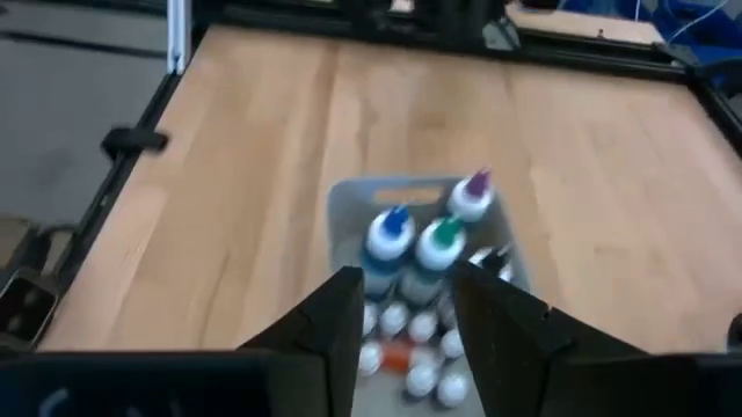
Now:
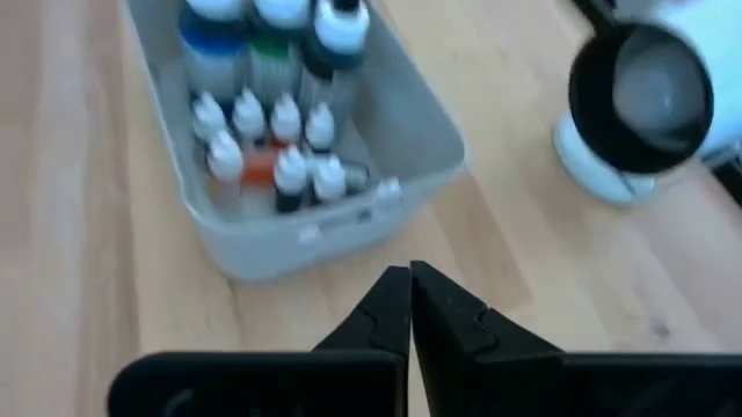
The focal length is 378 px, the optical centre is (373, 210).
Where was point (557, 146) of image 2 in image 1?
hidden
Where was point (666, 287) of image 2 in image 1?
out of view
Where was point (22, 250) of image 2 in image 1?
hidden
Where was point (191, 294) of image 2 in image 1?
out of view
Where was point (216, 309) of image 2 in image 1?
out of view
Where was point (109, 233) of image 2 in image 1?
hidden
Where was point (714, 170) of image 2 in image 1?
out of view
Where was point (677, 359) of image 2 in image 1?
on the gripper
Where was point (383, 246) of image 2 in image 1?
out of view
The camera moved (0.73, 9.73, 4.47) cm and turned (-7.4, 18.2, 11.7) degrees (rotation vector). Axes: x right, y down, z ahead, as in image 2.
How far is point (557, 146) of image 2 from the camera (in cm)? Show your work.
In image 1: hidden, so can't triangulate
Depth by eye ≈ 35.8 cm
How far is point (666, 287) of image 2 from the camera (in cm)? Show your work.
In image 1: out of view, so can't triangulate
Depth by eye ≈ 30.8 cm
